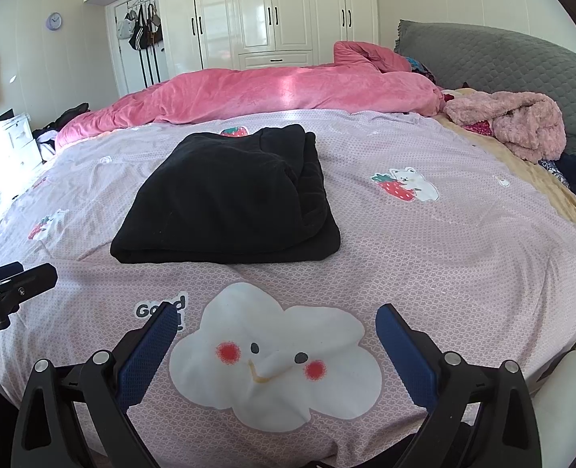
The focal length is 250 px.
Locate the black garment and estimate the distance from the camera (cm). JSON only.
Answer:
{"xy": [227, 199], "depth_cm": 19.9}

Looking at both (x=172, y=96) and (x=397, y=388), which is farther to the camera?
(x=172, y=96)

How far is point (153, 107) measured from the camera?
617 mm

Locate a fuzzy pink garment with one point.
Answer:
[520,126]

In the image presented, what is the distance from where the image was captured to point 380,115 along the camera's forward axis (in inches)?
20.80

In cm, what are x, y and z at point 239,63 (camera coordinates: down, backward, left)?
(-184.6, -215.2, 49.5)

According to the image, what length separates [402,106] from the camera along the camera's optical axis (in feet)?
1.862

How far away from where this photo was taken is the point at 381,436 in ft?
0.340

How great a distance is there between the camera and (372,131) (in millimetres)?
459

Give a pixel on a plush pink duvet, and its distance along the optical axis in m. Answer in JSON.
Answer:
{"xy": [279, 90], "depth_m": 0.500}

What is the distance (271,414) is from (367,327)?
3.24 inches

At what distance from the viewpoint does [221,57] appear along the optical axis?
2071mm

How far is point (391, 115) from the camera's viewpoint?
1.738 feet

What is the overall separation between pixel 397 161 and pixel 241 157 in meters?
0.255

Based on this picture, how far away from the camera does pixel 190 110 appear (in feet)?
1.794

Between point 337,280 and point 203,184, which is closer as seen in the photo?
point 337,280

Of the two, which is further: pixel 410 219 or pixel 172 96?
pixel 172 96

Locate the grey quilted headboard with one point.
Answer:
(512, 54)

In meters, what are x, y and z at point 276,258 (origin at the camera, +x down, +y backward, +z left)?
(0.020, -0.196, 0.009)

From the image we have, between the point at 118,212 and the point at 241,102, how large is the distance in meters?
0.378

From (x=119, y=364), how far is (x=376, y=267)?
175 mm
